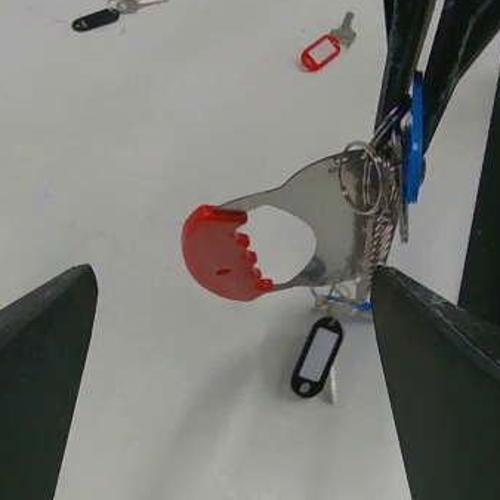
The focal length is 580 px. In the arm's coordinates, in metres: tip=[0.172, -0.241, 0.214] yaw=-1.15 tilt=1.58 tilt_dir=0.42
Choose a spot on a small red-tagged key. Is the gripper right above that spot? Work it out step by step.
Small red-tagged key: pixel (327, 48)
Spot straight below the gripper: (237, 489)
Gap right in the image ~ 0.083 m
Gap up in the image ~ 0.371 m
Image right, in the arm's axes = (cos(yaw), sin(yaw)) = (cos(-1.15), sin(-1.15)) = (0.408, -0.913)
Image up, in the arm's axes = (-sin(yaw), cos(yaw)) = (0.913, 0.408)
Move = gap right * image right + gap up * image up = 0.083 * (0.408, -0.913) + 0.371 * (0.913, 0.408) = (0.373, 0.076) m
Target = tip + move = (0.172, -0.241) + (0.373, 0.076) = (0.545, -0.165) m
Length of the move = sqrt(0.373**2 + 0.076**2) = 0.381 m
Lined up (within 0.02 m)? 0.381 >= 0.02, so no
